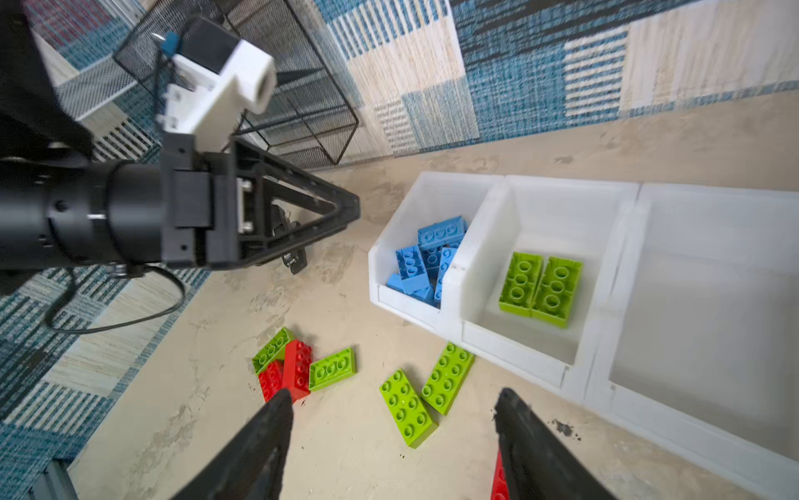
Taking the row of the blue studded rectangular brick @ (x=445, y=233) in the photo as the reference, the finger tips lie below it.
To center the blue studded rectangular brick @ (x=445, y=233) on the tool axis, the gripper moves 2.8 inches right and 2.6 inches down.
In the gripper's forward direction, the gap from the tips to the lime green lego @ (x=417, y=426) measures 4.2 inches.
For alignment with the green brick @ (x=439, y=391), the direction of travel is right.
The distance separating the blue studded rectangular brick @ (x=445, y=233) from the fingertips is 11.7 inches.
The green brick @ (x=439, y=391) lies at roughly 11.4 inches from the camera.
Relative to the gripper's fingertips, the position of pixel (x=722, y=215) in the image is higher.
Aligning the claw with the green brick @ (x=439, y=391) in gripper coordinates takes 1.9 inches right and 6.5 inches down.
